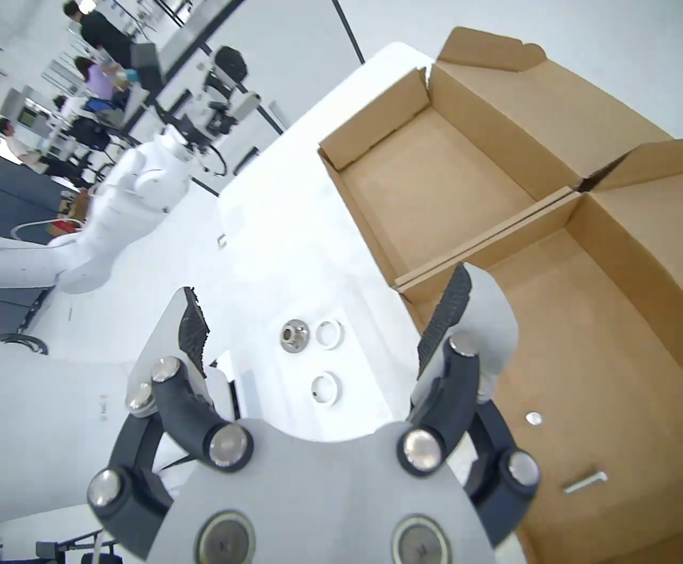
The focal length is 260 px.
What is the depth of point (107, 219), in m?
0.451
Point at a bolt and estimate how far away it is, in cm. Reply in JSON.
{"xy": [585, 482], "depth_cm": 20.4}
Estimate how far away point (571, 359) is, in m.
0.247
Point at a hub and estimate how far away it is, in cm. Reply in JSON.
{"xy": [294, 335], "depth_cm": 41.5}
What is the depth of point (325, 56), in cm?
76.1
